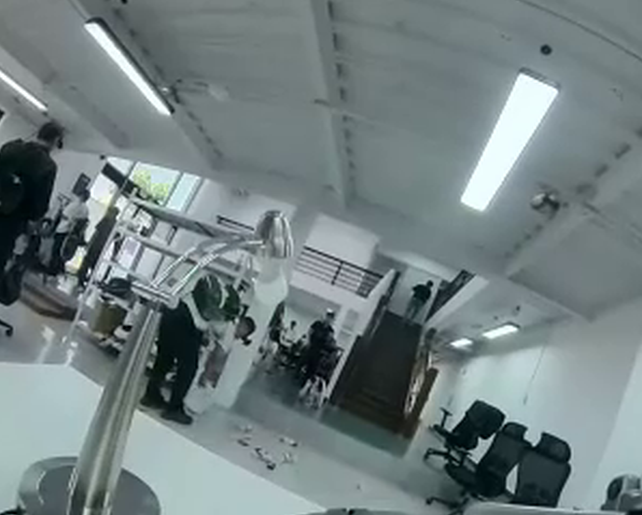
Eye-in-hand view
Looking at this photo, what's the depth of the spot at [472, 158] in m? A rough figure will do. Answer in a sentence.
The picture puts the spot at [472, 158] at a depth of 2.5 metres.
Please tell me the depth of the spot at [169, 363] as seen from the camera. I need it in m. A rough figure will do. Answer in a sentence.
The spot at [169, 363] appears at a camera distance of 2.6 metres.
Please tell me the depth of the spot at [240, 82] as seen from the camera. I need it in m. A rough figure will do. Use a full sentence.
The distance between the camera and the spot at [240, 82] comes out to 2.9 metres.
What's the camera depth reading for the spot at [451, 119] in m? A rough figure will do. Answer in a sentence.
Looking through the camera, the spot at [451, 119] is about 2.3 metres away.
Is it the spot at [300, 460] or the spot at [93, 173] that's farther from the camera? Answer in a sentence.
When the spot at [300, 460] and the spot at [93, 173] are compared by camera distance, the farther is the spot at [93, 173].
